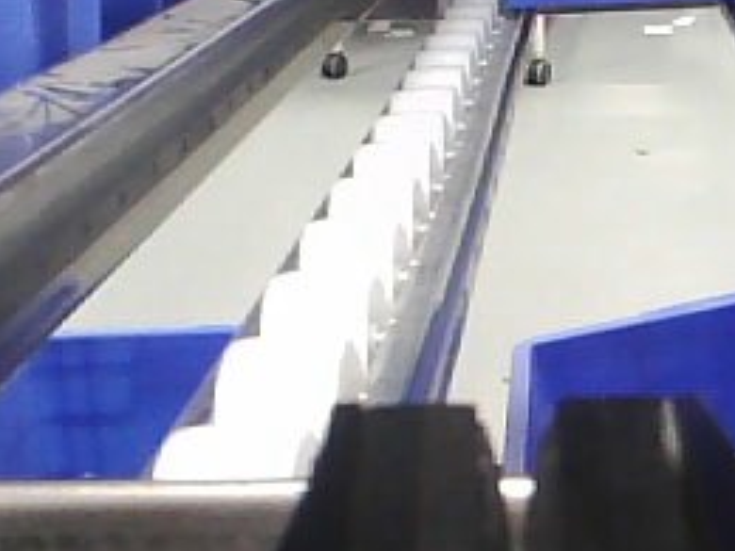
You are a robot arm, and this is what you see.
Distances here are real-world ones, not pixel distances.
The estimated distance from point (x=77, y=261) to point (x=151, y=543) is 9 inches.
Looking through the camera, point (x=563, y=413) is about 4 inches away.
Between point (x=286, y=12) and point (x=128, y=97), the one more in the foreground is point (x=128, y=97).
From the lens, point (x=645, y=408) is about 4 inches away.
The camera is separated from point (x=77, y=261) by 15 inches.
The distance from the camera to point (x=151, y=543) is 6 inches.
